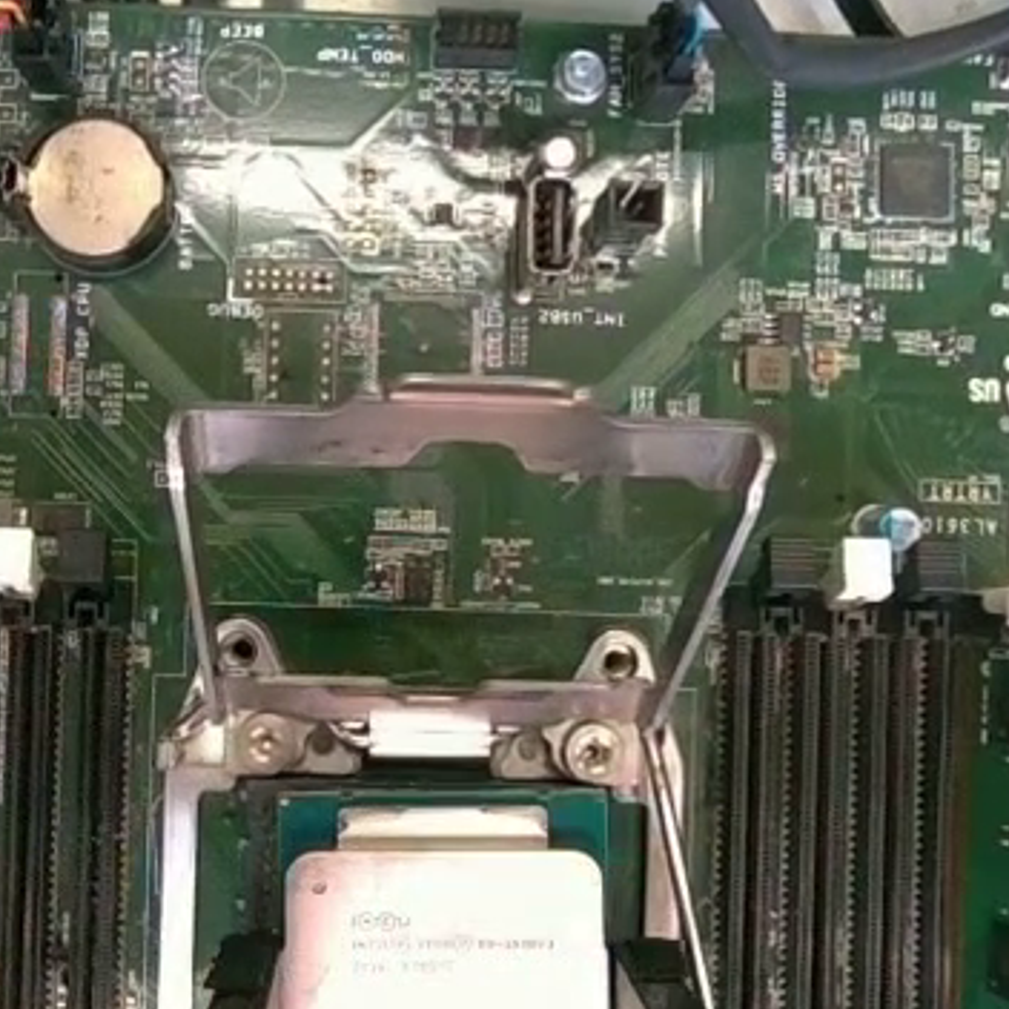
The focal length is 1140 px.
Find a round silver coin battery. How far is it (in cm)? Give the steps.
Pixel: (98, 190)
Endpoints: (57, 128), (128, 269)
Size in the image = sqrt((128 - 57)^2 + (269 - 128)^2) = 158 px
Actual size ≈ 2.2 cm
Depth = focal length * actual size / size in the image = 1140 * 2.2 / 158 = 15.9 cm
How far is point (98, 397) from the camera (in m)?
0.168
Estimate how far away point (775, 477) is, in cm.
17.0
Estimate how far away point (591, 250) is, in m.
0.170
